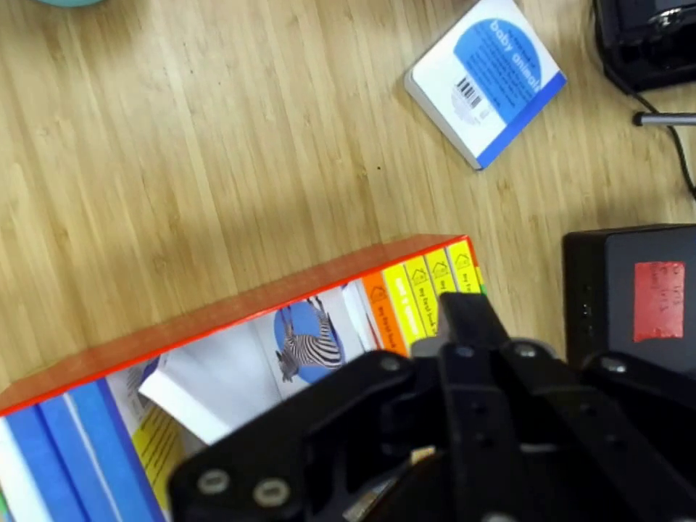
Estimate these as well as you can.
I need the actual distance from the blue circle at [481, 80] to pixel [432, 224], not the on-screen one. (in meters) ~0.106 meters
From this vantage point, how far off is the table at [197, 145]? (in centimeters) ~33.8 centimeters
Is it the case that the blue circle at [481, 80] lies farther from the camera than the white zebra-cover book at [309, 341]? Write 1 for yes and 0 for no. 1
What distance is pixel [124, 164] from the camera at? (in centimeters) ~32.8 centimeters
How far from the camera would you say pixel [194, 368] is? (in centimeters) ~30.8 centimeters
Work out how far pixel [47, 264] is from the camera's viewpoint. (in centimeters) ~32.2 centimeters
